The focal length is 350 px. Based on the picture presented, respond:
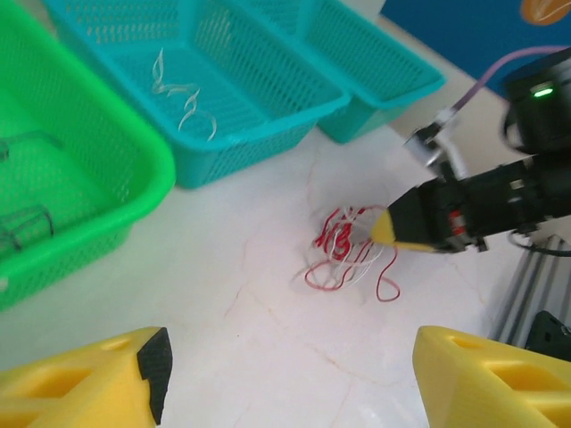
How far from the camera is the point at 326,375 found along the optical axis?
318 mm

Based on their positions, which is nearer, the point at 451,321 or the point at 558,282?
the point at 451,321

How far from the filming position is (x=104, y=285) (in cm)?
30.3

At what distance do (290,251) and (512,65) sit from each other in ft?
1.562

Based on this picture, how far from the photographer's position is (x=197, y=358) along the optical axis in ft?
0.956

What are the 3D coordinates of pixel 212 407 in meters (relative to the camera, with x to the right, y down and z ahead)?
(-0.057, 0.151, 0.272)

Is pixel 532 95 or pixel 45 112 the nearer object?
pixel 532 95

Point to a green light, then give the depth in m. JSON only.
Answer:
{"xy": [542, 91], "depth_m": 0.249}

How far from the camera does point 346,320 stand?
0.361m

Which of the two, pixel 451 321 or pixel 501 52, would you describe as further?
pixel 501 52

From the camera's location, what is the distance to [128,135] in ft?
0.990

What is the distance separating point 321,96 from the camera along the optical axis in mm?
469

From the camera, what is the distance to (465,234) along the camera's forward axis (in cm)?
29.2

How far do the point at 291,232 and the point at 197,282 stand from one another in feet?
0.415

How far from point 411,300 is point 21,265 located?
36.9 cm

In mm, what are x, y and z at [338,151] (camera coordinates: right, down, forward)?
(82, -97, 546)

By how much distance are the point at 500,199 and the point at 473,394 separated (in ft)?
0.885

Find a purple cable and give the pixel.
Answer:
(491, 73)

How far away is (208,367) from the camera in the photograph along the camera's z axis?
0.949ft
